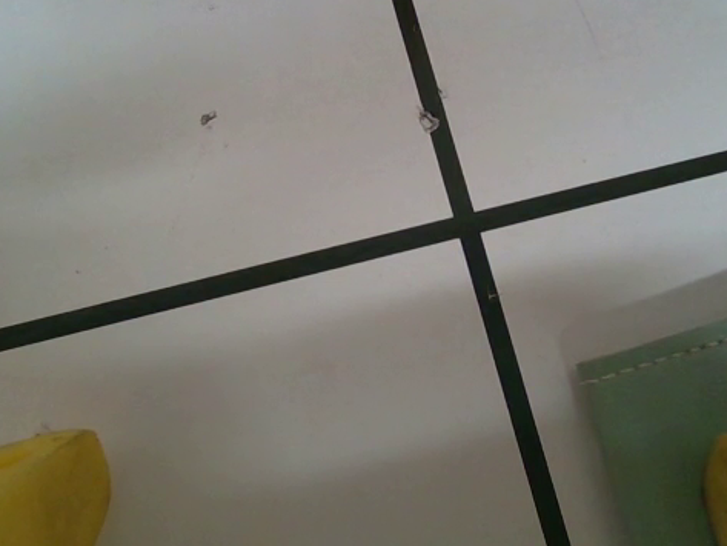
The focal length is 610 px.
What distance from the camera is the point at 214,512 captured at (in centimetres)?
10.3

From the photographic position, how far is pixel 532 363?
106mm

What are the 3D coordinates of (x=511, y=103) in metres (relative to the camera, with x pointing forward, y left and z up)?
(0.114, -0.028, 0.032)

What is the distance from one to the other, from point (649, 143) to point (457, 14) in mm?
45

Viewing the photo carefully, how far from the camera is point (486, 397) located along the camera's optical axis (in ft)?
0.346

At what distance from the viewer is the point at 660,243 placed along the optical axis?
0.109 metres

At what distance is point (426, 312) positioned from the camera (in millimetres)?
108

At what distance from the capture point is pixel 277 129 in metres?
0.113

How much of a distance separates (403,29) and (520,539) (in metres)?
0.095

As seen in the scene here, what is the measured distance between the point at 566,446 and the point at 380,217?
0.169 ft

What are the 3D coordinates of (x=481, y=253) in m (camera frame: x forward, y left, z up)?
(0.109, -0.022, 0.004)

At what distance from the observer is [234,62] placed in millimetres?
115

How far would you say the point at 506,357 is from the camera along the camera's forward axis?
0.107 m

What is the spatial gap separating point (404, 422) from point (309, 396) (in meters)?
0.017

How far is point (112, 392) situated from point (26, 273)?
2.7 cm

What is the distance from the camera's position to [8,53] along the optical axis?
116mm

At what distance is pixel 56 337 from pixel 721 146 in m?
0.127

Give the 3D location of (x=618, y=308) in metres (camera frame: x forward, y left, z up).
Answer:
(0.108, -0.046, -0.006)
